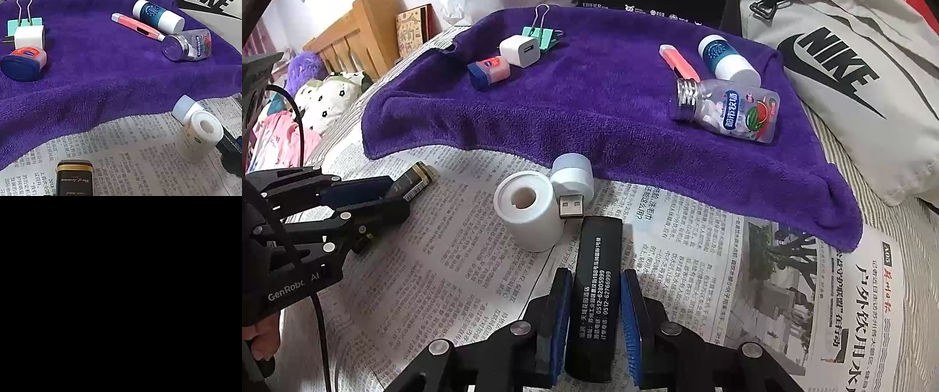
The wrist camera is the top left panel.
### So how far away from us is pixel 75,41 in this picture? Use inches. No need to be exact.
10 inches.

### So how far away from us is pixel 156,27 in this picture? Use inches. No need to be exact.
12 inches.

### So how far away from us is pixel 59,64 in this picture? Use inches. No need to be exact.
8 inches.

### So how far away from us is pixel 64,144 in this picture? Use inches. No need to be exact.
6 inches.

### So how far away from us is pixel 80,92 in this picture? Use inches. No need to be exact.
5 inches.

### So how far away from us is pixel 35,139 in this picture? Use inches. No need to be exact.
5 inches.

